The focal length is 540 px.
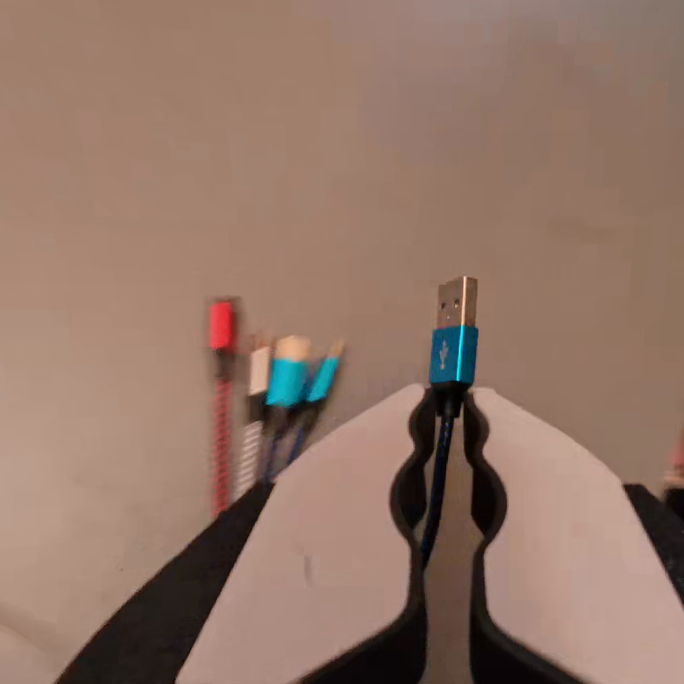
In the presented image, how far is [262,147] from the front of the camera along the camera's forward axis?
20.0 cm

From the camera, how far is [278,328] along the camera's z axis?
18.5 cm

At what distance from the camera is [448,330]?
13.8 cm

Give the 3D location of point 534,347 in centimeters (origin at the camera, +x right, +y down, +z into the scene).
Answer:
(7.8, 0.3, 20.9)

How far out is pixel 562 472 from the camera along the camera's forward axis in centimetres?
8.8

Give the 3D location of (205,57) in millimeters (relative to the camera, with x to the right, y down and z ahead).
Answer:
(-39, -85, 203)

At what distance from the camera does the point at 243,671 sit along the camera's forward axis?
62 mm

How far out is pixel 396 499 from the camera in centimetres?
8.8

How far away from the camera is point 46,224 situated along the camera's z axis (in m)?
0.177

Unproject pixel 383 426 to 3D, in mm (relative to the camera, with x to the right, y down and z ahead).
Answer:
(9, 18, 108)

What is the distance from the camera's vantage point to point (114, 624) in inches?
2.85

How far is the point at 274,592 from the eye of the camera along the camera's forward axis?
7.3 cm
